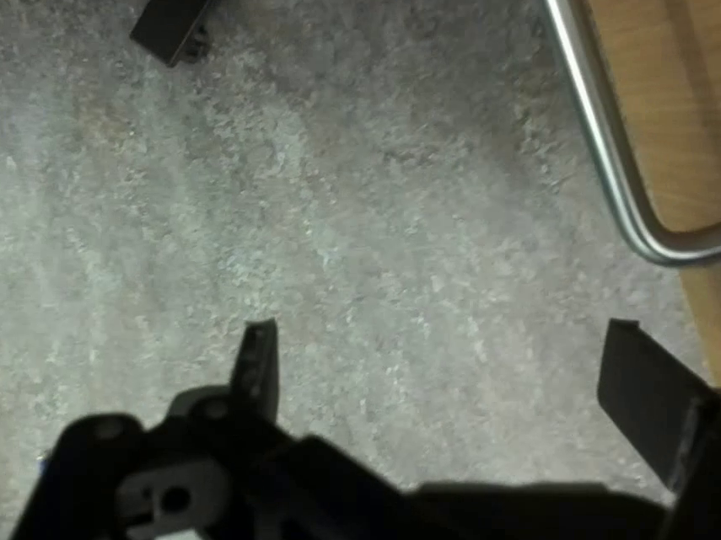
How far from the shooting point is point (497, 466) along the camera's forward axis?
37.43 inches

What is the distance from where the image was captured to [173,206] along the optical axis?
0.918m

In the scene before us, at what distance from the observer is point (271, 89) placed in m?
0.872

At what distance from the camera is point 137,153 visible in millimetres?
906

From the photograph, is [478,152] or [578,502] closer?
[578,502]

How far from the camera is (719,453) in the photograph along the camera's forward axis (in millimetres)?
99

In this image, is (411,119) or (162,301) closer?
(411,119)

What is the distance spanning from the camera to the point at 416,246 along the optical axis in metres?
0.896

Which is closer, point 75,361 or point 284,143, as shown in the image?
point 284,143

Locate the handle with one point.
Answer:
(594, 109)

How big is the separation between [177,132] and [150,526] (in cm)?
85.5

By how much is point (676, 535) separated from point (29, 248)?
1041 mm

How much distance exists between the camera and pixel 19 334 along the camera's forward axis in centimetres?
98.0

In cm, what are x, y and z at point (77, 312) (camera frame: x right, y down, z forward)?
(-45.5, 6.9, 96.5)

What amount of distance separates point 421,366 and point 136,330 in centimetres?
44.9

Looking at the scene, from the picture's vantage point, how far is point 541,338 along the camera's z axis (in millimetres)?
908

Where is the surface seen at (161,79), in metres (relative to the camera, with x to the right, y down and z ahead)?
(-0.290, -0.278, 0.883)

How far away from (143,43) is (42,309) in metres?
0.460
